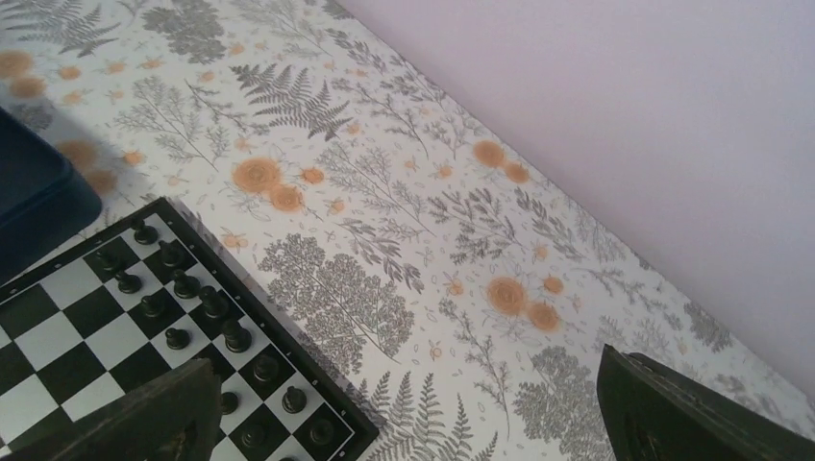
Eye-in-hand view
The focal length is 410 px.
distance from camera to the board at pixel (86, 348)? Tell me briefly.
Somewhere near 30.2 centimetres.
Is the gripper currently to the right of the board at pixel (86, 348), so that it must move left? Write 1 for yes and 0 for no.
1
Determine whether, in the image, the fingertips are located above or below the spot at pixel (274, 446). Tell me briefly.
In the image, the fingertips are above the spot at pixel (274, 446).
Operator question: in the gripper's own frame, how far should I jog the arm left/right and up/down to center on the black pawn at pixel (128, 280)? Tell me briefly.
It's 22.9 centimetres left and 10.0 centimetres down.
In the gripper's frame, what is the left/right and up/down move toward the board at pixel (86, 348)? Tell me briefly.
It's 24.6 centimetres left and 13.4 centimetres down.
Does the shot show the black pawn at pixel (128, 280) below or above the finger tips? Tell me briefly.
In the shot, the black pawn at pixel (128, 280) is above the finger tips.
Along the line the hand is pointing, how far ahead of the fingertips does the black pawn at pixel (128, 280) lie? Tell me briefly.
About 19.8 centimetres.
